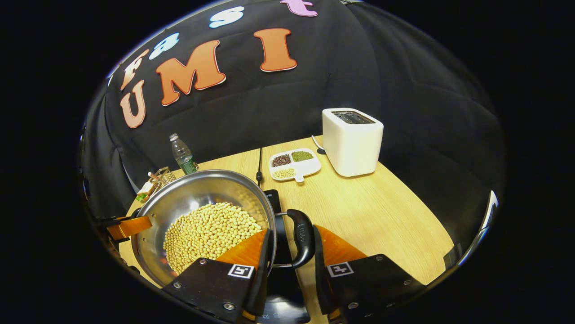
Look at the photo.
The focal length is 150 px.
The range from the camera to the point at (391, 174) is 32.6 centimeters.
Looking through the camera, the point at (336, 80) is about 52.1 centimeters away.
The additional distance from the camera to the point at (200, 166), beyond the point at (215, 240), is 41.8 centimeters.
